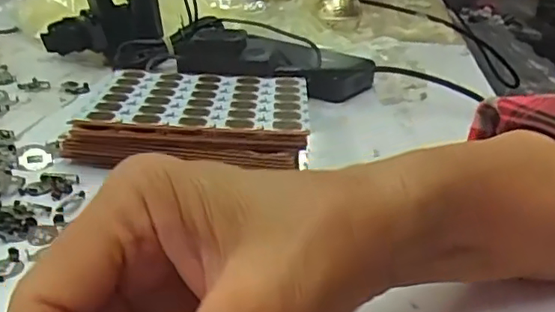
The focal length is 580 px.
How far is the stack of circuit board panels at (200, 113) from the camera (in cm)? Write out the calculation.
Edges: (68, 122), (309, 125)
Actual span ≈ 17.3 cm
Span in the image = √((309 - 68)² + (125 - 122)²) = 241 px
Distance from the camera = focal length · actual span / span in the image = 580 · 17.3 / 241 = 41.6 cm
